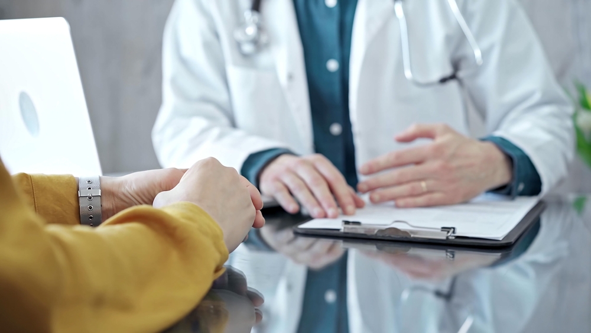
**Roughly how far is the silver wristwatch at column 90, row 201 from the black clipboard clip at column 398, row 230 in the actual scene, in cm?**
29.6 centimeters

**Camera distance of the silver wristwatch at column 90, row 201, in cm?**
73.6 centimeters

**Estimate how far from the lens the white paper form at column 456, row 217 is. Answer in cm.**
88.3 centimeters

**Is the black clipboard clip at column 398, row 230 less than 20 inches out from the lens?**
Nope

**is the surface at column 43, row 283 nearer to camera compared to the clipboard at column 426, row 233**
Yep

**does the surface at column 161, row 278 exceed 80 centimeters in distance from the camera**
Nope

